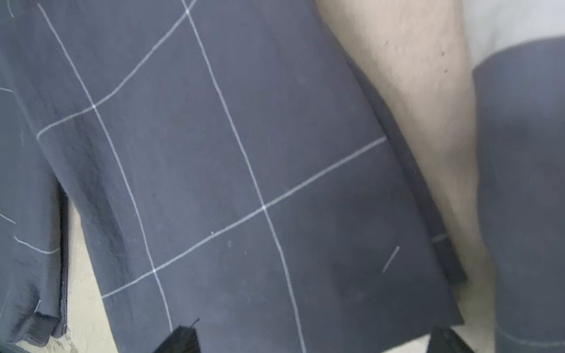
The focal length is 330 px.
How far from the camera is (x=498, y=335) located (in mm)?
97

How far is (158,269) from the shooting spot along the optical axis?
189mm

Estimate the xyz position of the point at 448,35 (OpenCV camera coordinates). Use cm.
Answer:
(6.2, -4.9, 11.5)

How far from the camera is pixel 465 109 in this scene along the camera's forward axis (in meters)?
0.114

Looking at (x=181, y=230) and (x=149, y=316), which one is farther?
(x=149, y=316)

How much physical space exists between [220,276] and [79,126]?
0.121 m

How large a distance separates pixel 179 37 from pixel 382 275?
5.31 inches

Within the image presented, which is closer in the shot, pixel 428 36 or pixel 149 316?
pixel 428 36

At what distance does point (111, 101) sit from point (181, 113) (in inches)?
2.17

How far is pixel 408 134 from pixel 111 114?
0.160 meters

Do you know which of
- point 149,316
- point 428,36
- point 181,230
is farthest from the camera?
point 149,316

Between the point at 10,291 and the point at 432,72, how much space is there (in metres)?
0.328

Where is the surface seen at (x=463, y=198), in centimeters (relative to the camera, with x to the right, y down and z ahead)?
(6.8, 0.8, 11.7)

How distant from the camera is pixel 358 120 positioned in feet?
0.416

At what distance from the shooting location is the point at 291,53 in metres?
0.135

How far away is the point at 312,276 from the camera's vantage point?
0.470 ft

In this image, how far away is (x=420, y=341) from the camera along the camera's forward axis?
0.129m

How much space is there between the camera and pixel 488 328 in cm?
11.6

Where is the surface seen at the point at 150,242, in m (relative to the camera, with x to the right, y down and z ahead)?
(-0.071, 0.033, 0.189)

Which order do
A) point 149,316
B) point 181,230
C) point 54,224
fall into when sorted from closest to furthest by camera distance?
1. point 181,230
2. point 149,316
3. point 54,224

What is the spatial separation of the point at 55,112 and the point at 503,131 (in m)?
0.236

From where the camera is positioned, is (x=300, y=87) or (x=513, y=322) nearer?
(x=513, y=322)

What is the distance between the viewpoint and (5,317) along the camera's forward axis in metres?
0.273
